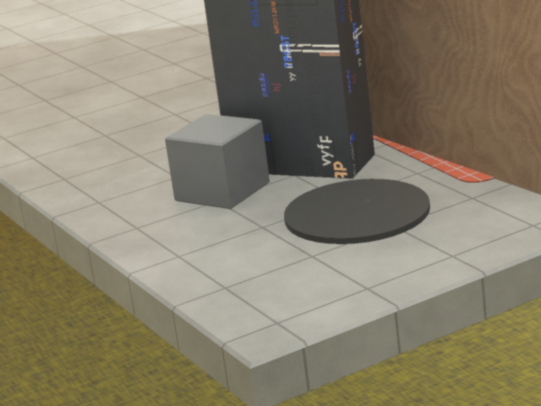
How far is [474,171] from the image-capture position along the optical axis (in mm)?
964

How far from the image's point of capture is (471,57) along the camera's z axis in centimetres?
93.3

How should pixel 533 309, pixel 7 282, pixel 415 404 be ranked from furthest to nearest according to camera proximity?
pixel 7 282
pixel 533 309
pixel 415 404

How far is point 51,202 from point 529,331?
121.4cm

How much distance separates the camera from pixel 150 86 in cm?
120.7

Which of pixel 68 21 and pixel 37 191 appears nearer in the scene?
pixel 37 191

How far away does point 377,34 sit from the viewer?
1.004 m

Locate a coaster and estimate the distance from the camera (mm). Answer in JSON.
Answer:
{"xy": [357, 211], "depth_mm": 921}

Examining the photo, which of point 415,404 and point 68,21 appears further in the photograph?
point 415,404

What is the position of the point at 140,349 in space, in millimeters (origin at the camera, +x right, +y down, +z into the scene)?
(-184, 208, 2190)

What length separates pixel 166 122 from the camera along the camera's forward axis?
112.4cm

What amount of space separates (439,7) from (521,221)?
0.147m

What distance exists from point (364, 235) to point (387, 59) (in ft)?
0.534

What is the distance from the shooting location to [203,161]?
954 mm

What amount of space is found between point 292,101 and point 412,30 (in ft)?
0.288

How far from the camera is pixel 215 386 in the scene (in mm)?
2067

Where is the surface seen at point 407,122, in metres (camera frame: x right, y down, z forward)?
(0.090, -0.053, 1.007)

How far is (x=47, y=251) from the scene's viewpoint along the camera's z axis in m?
2.553
